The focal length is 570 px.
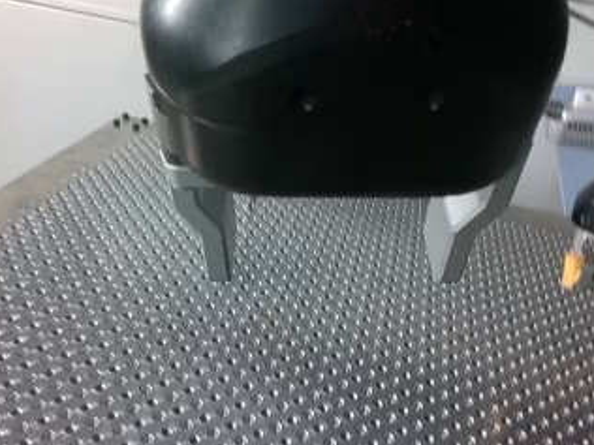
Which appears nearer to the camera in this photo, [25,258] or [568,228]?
[25,258]

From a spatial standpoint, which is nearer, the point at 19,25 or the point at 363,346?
the point at 363,346

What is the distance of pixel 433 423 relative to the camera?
0.434 m

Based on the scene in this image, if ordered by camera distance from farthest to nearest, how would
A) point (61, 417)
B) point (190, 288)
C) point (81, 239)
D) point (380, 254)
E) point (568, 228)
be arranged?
point (568, 228)
point (380, 254)
point (81, 239)
point (190, 288)
point (61, 417)

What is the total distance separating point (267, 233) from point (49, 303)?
0.795 ft

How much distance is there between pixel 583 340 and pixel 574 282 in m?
0.118

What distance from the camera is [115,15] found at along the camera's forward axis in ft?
4.159

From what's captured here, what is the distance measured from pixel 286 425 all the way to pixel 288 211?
0.325 meters

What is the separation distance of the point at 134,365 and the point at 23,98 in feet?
3.918

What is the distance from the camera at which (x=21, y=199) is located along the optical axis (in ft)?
2.033

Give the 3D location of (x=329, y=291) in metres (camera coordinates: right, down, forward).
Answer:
(0.032, 0.069, 0.561)

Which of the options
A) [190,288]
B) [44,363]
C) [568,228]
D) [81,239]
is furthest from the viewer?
[568,228]

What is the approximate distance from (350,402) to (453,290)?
212 millimetres

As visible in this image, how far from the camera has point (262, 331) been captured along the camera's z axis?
494 mm

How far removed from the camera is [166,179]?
2.340ft

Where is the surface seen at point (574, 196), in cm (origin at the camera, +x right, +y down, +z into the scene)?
(42.8, -4.0, 89.0)

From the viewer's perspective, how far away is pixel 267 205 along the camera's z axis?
0.697m

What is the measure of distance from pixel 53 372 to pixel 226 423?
0.135 metres

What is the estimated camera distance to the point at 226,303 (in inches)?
20.57

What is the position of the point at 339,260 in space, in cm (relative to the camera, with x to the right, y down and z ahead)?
(4.6, 4.1, 61.4)

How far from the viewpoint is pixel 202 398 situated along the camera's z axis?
0.419 metres

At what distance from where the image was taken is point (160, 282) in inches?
20.90

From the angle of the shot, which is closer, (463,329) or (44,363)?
(44,363)
